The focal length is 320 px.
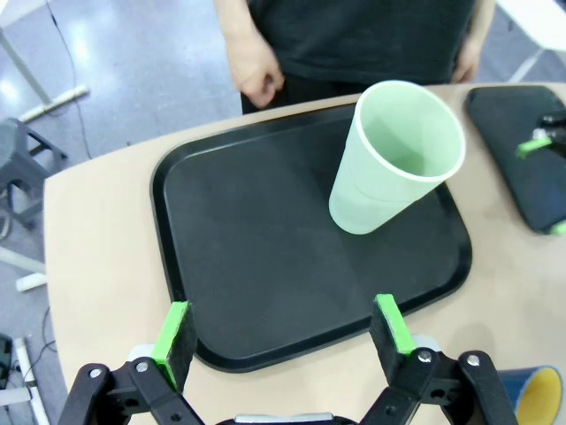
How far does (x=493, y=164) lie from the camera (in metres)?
0.402

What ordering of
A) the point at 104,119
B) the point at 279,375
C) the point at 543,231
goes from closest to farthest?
the point at 279,375 → the point at 543,231 → the point at 104,119

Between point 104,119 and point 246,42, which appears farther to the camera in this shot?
point 104,119

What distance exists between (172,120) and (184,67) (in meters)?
0.353

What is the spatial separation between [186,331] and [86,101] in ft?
5.848

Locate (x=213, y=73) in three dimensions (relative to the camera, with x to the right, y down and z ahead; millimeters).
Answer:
(-352, -740, 1499)

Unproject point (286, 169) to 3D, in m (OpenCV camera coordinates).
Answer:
(0.005, -0.056, 0.369)

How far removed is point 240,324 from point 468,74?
60.6 cm

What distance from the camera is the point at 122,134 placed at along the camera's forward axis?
1368 millimetres

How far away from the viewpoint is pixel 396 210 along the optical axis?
26.4cm

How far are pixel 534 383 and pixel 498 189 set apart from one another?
0.906ft

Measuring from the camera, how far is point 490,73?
66.50 inches

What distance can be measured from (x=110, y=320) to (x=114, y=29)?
207.2 cm

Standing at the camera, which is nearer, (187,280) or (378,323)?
(378,323)

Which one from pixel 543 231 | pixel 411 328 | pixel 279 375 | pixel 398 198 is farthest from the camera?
pixel 543 231

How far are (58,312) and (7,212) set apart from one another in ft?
3.798

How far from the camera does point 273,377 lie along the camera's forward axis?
29.7 cm

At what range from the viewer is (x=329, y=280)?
1.083 ft

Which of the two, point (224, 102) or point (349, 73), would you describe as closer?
point (349, 73)

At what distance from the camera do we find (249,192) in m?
0.357

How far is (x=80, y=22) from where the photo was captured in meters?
1.653

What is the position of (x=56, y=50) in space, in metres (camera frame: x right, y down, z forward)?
(-1.527, -1.127, 1.558)

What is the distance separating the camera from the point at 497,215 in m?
0.374
